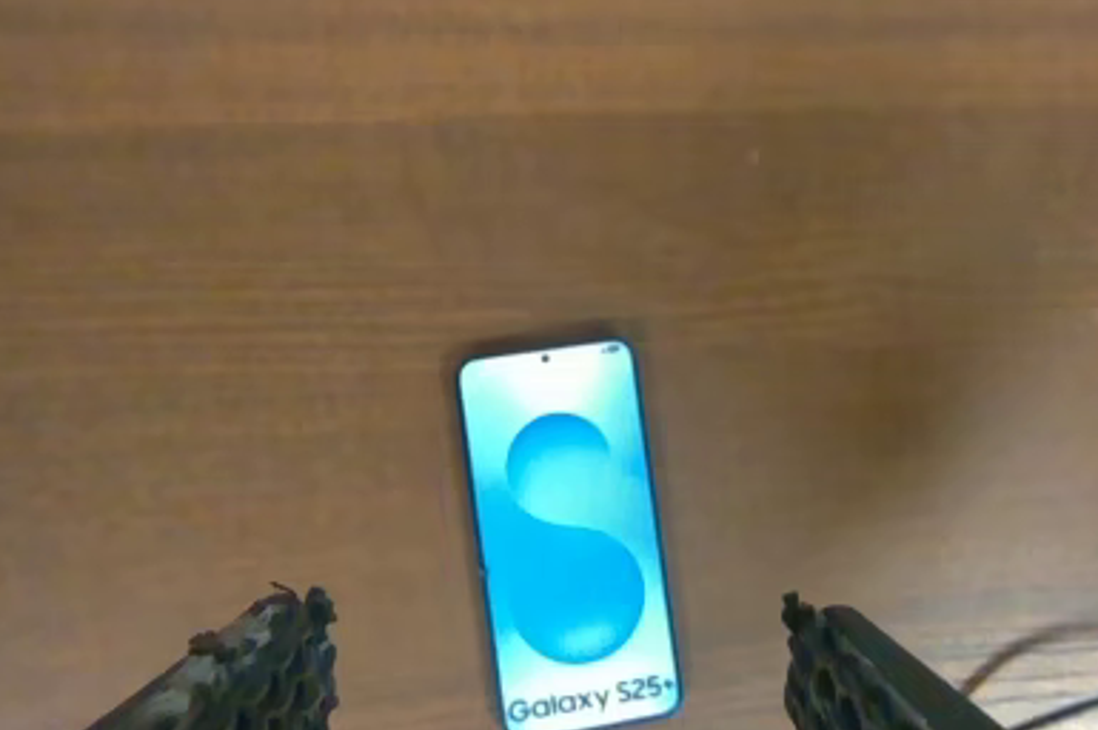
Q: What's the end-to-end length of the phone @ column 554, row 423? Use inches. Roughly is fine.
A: 6 in
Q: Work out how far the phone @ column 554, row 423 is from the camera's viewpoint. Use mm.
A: 382 mm
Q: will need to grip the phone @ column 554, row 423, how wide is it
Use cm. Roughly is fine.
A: 7 cm
